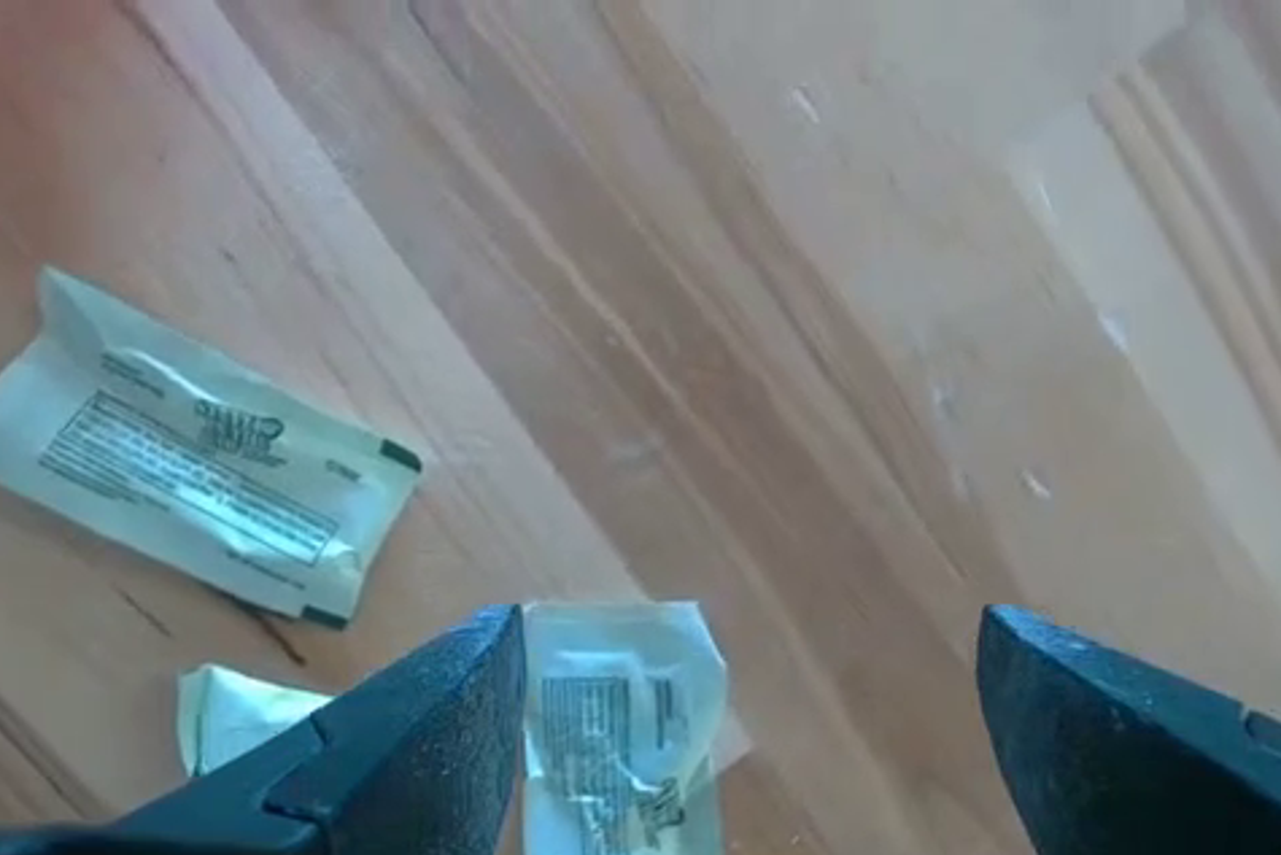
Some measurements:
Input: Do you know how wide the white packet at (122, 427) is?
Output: 3.3 cm
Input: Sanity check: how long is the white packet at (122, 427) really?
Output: 6.2 cm
